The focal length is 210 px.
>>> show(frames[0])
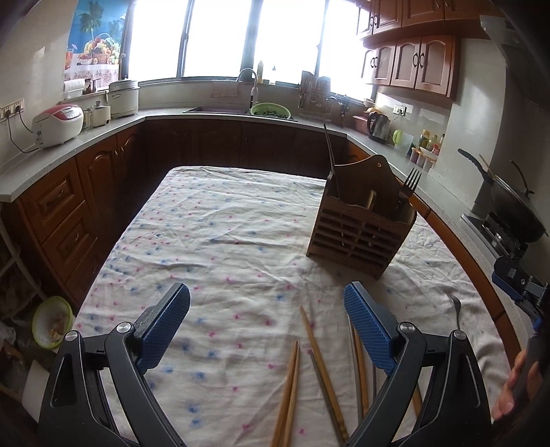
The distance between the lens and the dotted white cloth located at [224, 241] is 35.5 cm.
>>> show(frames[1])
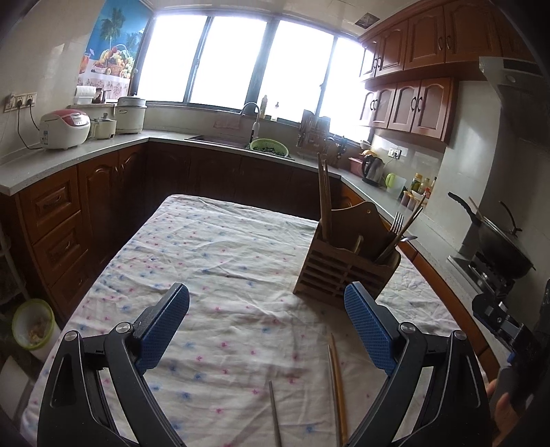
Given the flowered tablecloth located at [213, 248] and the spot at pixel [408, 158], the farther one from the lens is the spot at pixel [408, 158].
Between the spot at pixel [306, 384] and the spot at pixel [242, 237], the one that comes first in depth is the spot at pixel [306, 384].
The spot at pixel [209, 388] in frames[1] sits 18.3 cm from the camera.
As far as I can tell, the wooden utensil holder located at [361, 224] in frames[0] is 28.9 cm from the camera.
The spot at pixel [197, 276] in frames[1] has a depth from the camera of 34.2 cm.
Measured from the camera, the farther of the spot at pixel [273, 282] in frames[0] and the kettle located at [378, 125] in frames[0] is the kettle located at [378, 125] in frames[0].
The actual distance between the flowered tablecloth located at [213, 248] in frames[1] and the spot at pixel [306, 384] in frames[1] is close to 30.9 cm.
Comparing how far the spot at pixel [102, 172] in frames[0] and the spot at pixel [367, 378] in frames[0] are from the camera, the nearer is the spot at pixel [367, 378] in frames[0].
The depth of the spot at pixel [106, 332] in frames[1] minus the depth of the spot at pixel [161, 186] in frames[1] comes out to -124.6 cm.
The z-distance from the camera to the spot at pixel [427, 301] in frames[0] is 28.5 cm.
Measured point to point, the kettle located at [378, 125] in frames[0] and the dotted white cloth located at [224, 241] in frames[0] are 152.4 cm apart.
